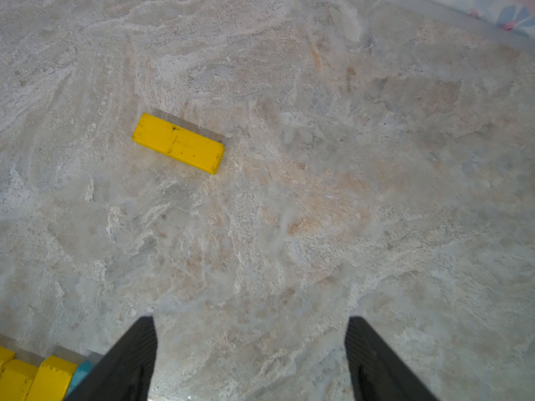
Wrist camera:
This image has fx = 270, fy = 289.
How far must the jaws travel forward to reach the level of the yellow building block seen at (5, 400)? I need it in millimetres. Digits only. 63
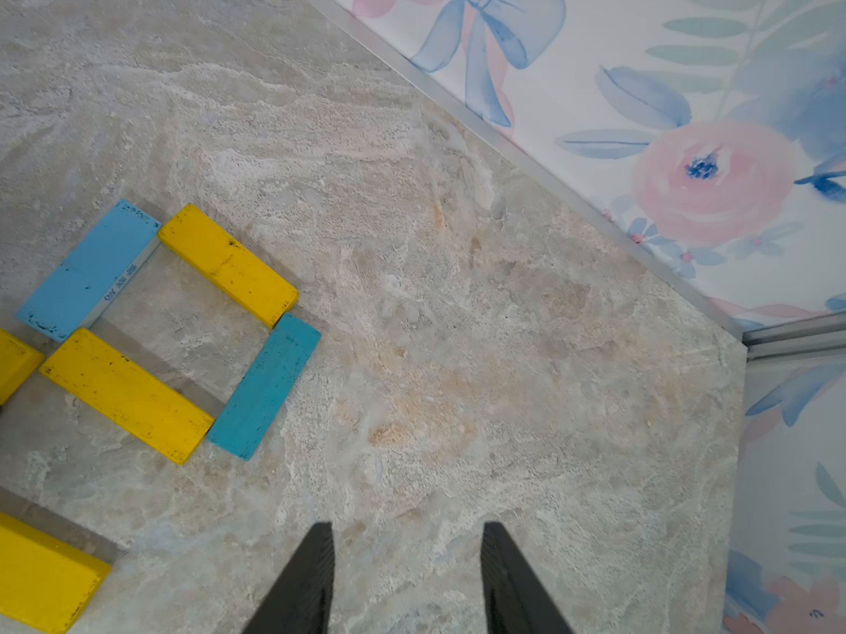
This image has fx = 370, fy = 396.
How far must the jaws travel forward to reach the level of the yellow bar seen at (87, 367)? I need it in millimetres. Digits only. 117
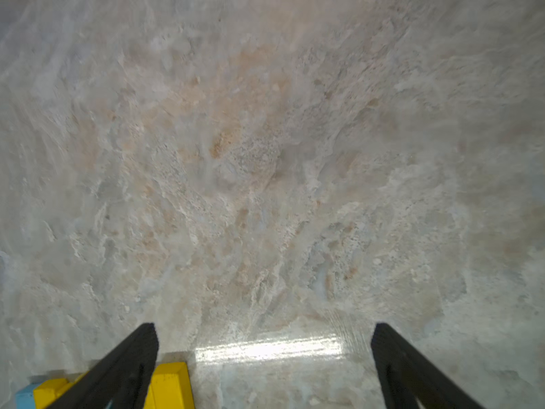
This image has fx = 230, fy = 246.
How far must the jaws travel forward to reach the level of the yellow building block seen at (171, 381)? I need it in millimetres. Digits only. 53
